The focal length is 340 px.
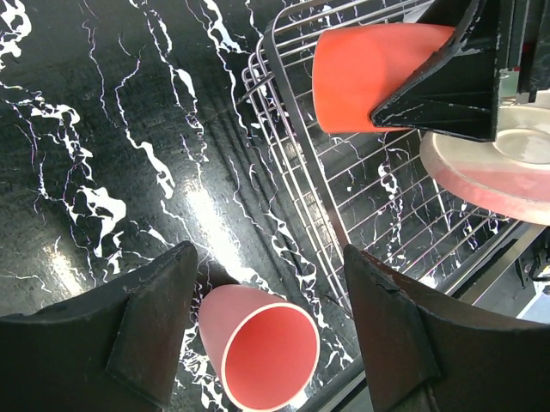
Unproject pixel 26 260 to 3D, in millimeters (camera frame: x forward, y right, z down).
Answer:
(251, -189, 39)

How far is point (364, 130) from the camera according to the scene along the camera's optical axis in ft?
0.859

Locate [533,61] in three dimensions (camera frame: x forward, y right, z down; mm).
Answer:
(180, 139, -80)

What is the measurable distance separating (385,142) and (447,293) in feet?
0.806

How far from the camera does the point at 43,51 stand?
25.0 centimetres

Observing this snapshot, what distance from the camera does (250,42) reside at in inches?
12.85

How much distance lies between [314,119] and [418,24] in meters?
0.150

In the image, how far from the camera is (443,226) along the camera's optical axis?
1.563ft

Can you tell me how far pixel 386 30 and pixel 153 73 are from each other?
19.1 centimetres

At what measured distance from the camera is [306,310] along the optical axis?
0.373m

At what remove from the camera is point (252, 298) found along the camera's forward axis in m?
0.256

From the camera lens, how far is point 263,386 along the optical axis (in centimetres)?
25.6

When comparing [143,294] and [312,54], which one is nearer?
[143,294]

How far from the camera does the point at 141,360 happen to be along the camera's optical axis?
0.286 feet

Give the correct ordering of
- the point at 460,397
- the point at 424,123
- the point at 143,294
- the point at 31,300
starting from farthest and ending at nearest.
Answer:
the point at 31,300, the point at 424,123, the point at 143,294, the point at 460,397

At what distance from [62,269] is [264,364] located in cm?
18.0

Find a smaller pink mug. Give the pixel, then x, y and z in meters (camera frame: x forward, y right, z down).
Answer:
(259, 352), at (0.295, -0.015, 0.127)

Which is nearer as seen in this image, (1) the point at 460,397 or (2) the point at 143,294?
(1) the point at 460,397
